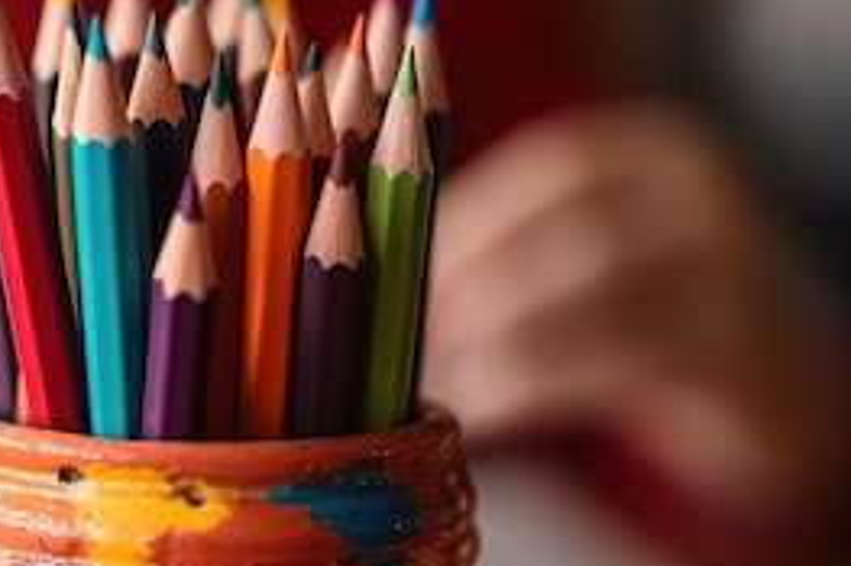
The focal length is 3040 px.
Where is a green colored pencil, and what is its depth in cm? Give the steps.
Position in the image: (396, 250)
Opposite edges: (389, 425), (409, 50)
Size in pixels = sqrt((409 - 389)^2 + (425 - 50)^2) = 376 px
Physical size: about 4.2 cm
Distance from the camera = focal length * physical size / size in pixels = 3040 * 4.2 / 376 = 34.0 cm
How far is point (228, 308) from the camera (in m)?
0.34
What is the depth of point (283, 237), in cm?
33.7
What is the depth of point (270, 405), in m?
0.34
